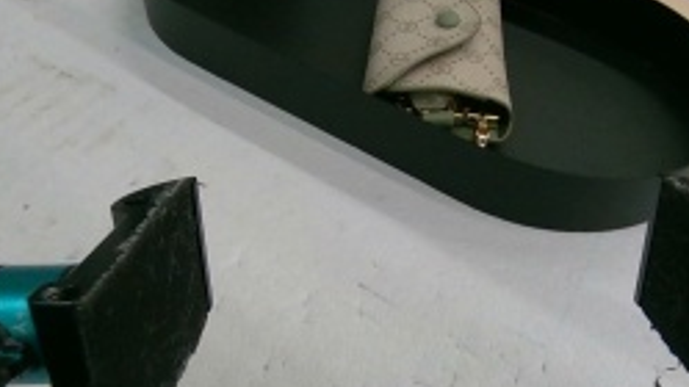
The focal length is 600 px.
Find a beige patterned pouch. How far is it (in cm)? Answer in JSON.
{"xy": [435, 53], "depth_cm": 24.5}
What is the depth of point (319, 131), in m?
0.26
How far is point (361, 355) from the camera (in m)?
0.19
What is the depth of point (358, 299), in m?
0.20
